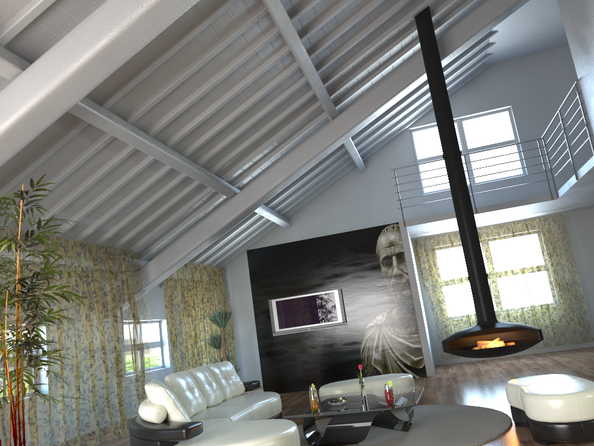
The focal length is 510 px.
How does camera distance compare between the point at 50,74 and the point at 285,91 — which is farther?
the point at 285,91

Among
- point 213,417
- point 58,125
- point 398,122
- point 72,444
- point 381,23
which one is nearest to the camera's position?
point 213,417

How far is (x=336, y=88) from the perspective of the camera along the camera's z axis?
7648 mm

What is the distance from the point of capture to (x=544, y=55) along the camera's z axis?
34.0 ft

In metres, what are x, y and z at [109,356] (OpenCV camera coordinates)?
(-3.97, 2.84, 10.93)

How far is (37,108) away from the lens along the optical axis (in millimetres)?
3886

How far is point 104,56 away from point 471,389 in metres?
5.61

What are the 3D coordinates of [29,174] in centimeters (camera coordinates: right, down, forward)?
(-278, -50, 535)

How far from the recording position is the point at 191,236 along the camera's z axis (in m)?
8.15

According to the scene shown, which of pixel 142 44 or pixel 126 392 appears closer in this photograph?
pixel 142 44

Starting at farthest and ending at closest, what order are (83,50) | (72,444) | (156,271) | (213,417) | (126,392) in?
(126,392)
(72,444)
(156,271)
(213,417)
(83,50)

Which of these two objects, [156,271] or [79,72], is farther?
[156,271]

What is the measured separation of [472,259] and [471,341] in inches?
45.4

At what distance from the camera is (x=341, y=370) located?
8.78 m

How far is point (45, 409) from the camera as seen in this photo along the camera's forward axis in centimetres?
894

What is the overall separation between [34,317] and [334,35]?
462 cm

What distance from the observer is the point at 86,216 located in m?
6.64

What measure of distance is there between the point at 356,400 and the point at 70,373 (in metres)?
6.96

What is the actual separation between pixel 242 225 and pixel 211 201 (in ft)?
5.65

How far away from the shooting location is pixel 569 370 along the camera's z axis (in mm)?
6906

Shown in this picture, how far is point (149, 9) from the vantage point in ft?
12.2

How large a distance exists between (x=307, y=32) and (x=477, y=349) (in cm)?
419

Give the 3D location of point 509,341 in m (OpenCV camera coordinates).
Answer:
(2.73, 1.53, 6.63)
